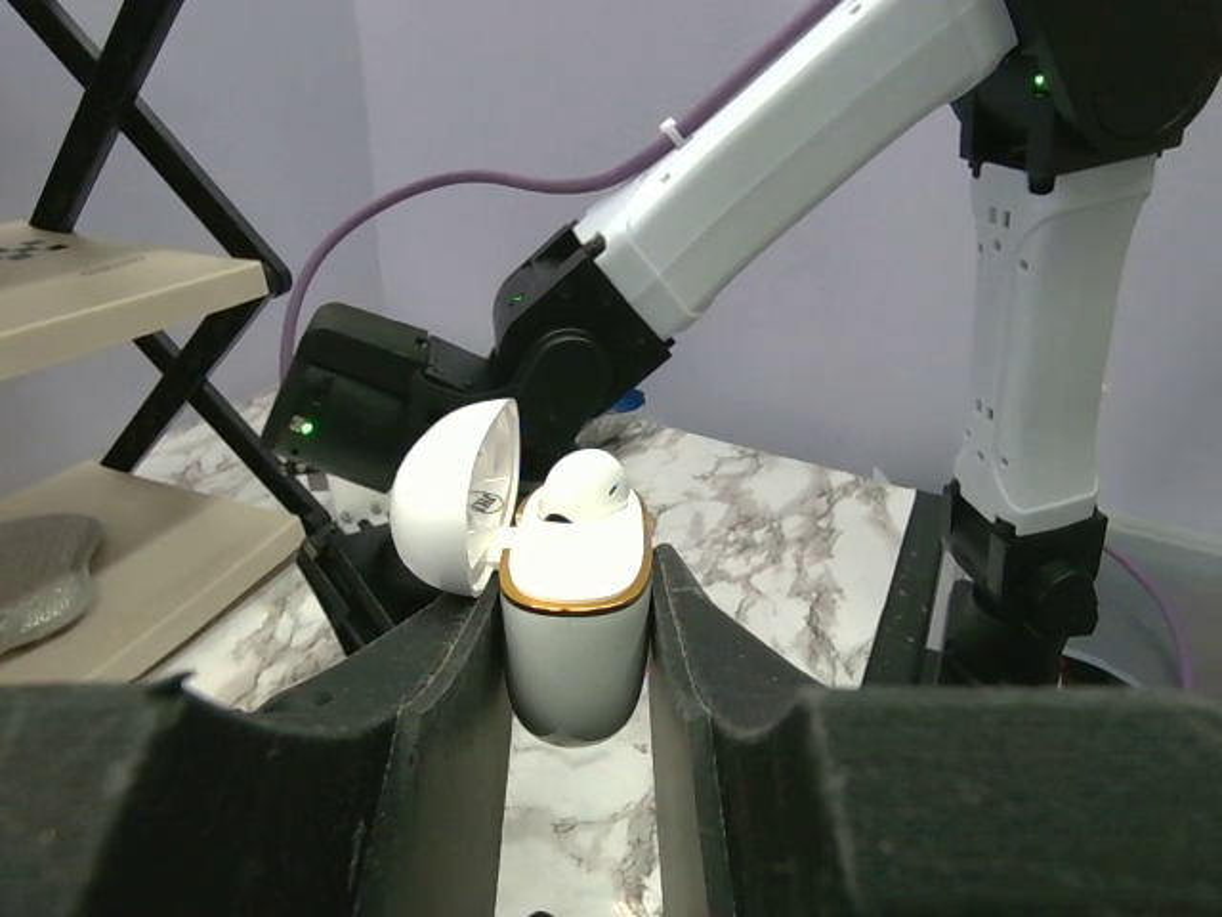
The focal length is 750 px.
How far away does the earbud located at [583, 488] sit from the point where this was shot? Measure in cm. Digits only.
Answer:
13.0
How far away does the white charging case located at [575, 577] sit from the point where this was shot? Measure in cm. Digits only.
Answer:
10.9
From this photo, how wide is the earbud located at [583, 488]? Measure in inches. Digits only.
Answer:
0.6
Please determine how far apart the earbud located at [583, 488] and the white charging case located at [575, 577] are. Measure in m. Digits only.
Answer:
0.025
